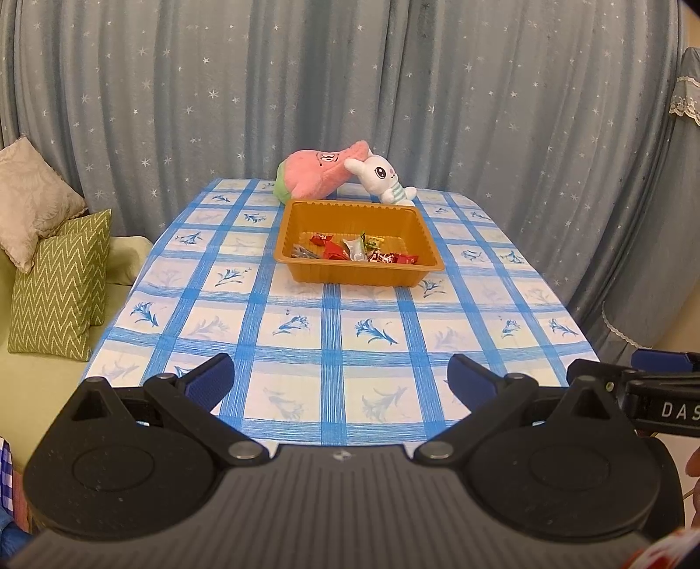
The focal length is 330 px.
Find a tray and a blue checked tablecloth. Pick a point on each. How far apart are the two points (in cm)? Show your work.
Tray: at (358, 274), depth ≈ 52.1 cm
Blue checked tablecloth: at (306, 350), depth ≈ 42.5 cm
Difference in the image plane ≈ 12.5 cm
Depth difference = 52.1 - 42.5 = 9.6 cm
Straight-line distance = √(difference in the image plane² + depth difference²) = √(12.5² + 9.6²) = 15.8 cm
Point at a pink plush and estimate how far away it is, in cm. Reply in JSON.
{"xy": [322, 169], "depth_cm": 72.7}
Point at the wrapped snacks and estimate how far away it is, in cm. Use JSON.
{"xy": [357, 250], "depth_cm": 58.6}
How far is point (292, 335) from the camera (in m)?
0.445
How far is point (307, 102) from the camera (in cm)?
87.7
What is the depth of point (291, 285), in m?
0.534
